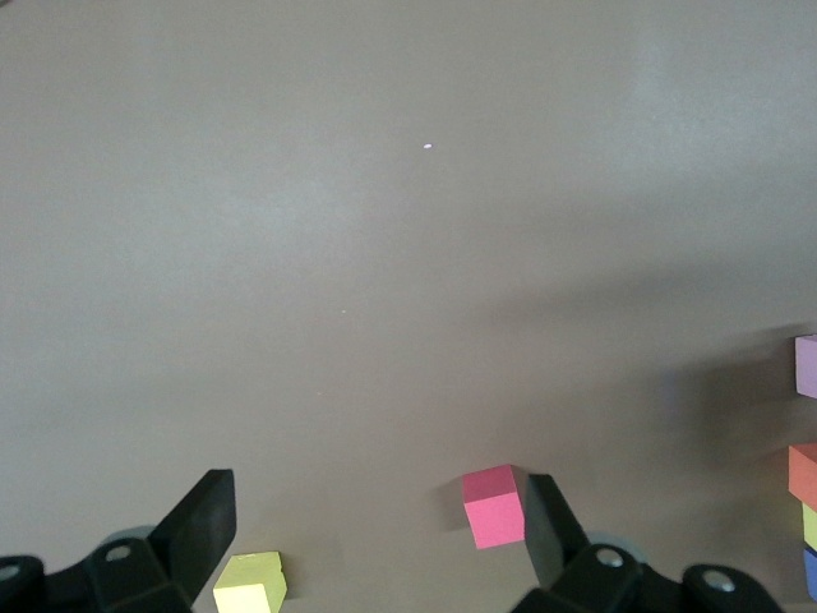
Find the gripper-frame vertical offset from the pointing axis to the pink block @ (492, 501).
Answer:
Down 6.9 in.
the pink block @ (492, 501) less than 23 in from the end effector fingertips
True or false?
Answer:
True.
